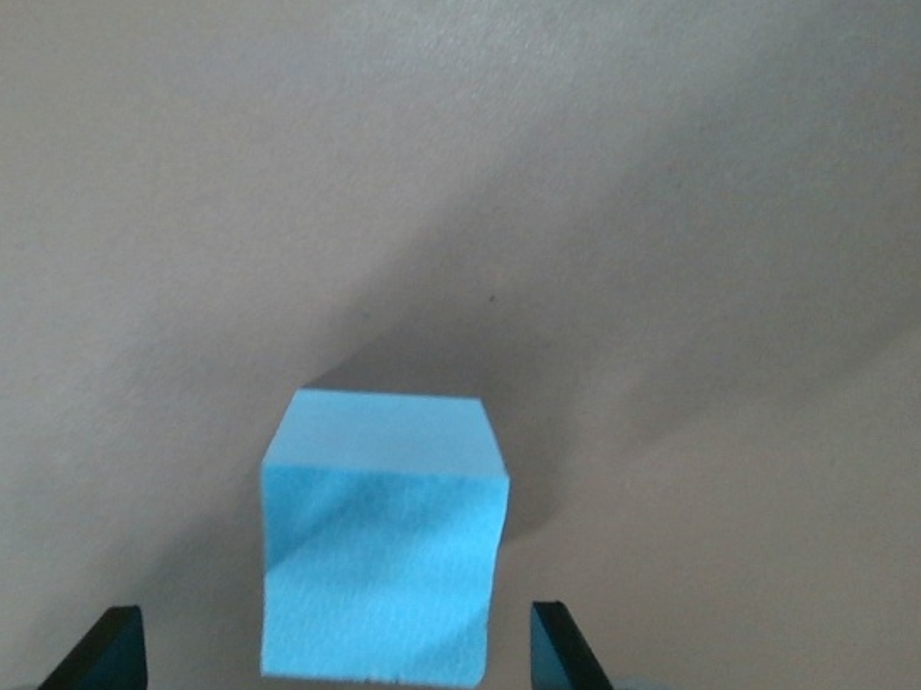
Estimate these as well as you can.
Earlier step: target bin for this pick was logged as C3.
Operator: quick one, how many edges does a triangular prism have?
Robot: Nine edges
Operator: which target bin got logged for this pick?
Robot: The target bin was logged as C3.
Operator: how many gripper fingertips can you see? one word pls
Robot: Two
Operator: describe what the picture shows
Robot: A light blue block sits on a plain greyish surface, with dark gripper fingertips at the bottom edge on either side of it.
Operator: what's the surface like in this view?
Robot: It's a plain greyish-beige surface with soft shadows across it.
Operator: what's the in-plane offset to the blue block near (382,551) from the tool tip's line
(in cm) Digits only. Use signs: + is right and up.
Robot: +1.1, +2.4
